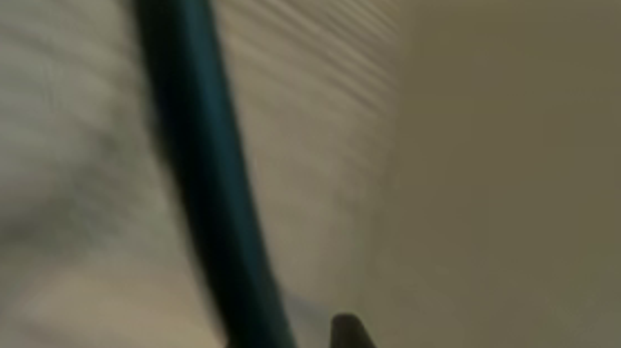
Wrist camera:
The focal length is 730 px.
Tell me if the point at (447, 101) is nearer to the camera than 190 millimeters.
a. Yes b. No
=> b.
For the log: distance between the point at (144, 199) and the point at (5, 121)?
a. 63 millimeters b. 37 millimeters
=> a.
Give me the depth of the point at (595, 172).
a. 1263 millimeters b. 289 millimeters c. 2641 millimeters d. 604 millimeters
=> b.
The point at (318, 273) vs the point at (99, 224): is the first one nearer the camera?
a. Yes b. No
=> b.
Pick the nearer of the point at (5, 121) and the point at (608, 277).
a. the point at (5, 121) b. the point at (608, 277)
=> a.
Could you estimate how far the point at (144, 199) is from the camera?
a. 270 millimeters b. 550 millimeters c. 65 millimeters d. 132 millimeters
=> a.
